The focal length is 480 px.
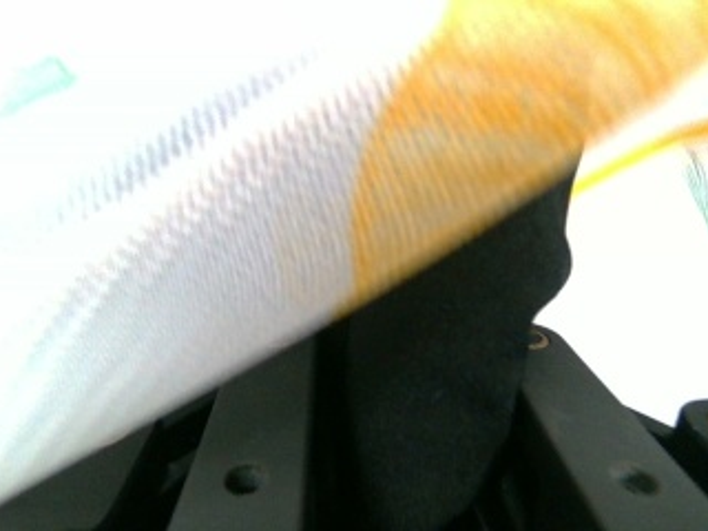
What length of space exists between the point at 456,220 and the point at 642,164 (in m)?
0.16

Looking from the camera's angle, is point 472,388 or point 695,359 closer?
point 472,388

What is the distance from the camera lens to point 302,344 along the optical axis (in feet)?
0.25

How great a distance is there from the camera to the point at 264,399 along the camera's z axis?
64 millimetres

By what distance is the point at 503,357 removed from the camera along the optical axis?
0.06m

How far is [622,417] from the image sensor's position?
0.06 m

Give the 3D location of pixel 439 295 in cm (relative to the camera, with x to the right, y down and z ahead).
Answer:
(1.2, 0.4, 6.5)

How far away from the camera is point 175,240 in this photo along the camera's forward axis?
6.7 centimetres

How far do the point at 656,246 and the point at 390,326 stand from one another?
0.492ft

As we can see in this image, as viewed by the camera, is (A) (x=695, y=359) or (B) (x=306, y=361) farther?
(A) (x=695, y=359)

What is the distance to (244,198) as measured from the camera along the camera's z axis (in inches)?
2.62

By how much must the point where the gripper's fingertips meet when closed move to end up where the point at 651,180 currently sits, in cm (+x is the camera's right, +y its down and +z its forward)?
(10.7, -3.5, 7.4)

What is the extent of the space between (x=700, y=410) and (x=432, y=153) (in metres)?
0.05

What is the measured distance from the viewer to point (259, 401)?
0.06m

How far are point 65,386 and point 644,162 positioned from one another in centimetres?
20.5

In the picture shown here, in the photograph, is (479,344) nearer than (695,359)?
Yes

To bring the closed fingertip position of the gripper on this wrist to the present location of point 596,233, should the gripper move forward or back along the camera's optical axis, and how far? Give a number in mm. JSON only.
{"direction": "forward", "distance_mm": 65}

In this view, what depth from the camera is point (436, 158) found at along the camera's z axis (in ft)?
0.21

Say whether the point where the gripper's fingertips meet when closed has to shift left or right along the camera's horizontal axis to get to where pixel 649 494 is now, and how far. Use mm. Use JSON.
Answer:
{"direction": "right", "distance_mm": 22}

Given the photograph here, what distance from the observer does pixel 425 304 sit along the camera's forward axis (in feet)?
0.21

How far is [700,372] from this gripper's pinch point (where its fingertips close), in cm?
11.3

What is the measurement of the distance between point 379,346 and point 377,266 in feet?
0.04

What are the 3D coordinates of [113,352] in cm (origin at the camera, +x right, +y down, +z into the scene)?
(-3.4, 1.2, 6.6)

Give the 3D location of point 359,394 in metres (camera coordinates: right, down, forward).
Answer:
(0.001, 0.018, 0.067)
